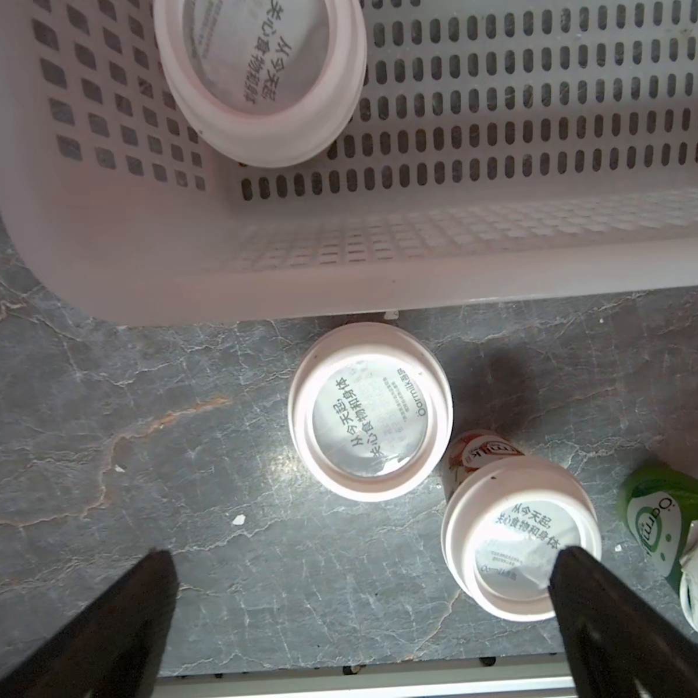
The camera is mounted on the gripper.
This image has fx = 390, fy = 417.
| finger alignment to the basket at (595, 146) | 12.5 cm right; 8.2 cm up |
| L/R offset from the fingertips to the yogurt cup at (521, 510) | 7.3 cm right |
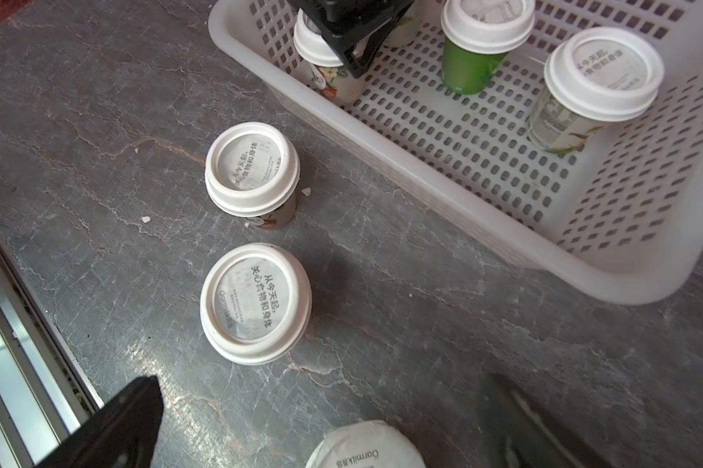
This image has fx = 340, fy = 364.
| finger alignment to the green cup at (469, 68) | 13.7 cm right; 5.2 cm up |
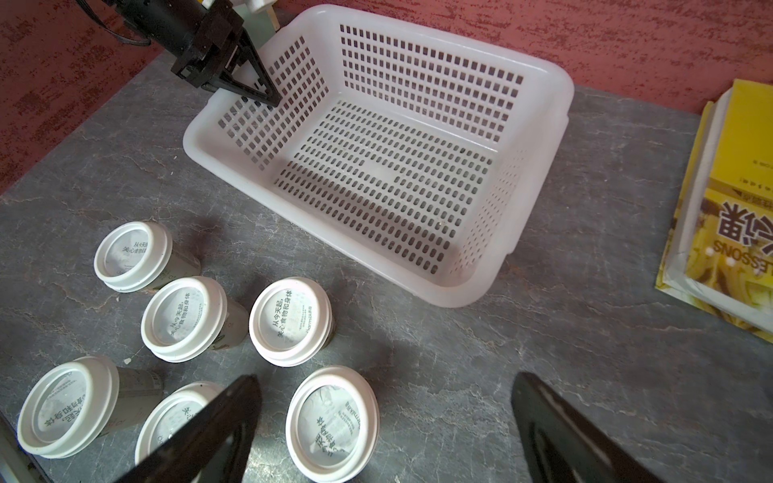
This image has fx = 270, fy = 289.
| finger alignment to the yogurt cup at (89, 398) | 24.4 cm left; 12.4 cm down |
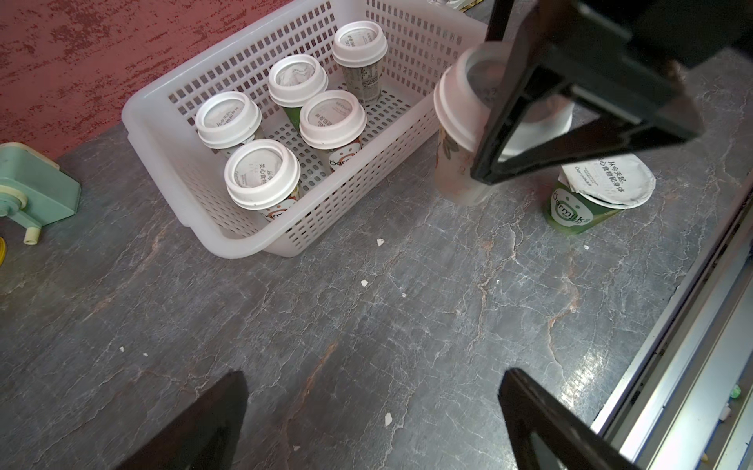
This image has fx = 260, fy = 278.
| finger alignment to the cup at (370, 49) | 0.5 cm left; 13.0 cm up |
